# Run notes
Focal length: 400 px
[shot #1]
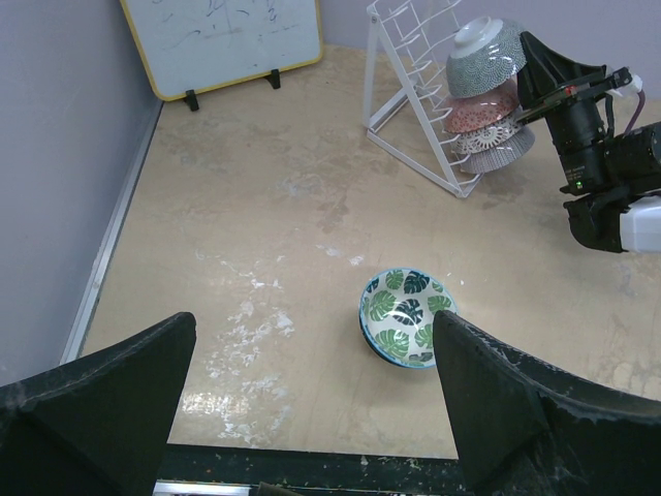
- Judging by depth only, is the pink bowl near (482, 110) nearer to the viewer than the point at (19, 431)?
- Nope.
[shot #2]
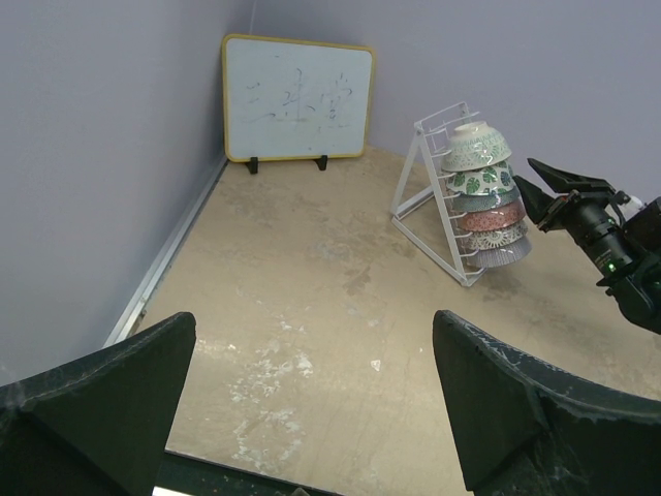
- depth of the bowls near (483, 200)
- 0.668 m.
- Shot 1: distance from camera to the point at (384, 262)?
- 0.579 m.
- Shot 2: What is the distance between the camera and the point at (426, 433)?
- 0.564 m.
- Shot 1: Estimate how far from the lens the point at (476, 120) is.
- 0.557 m.
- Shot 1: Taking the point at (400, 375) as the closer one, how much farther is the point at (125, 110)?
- 0.078 m.
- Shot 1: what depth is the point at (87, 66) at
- 0.491 m.
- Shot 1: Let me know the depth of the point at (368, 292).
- 0.478 m.
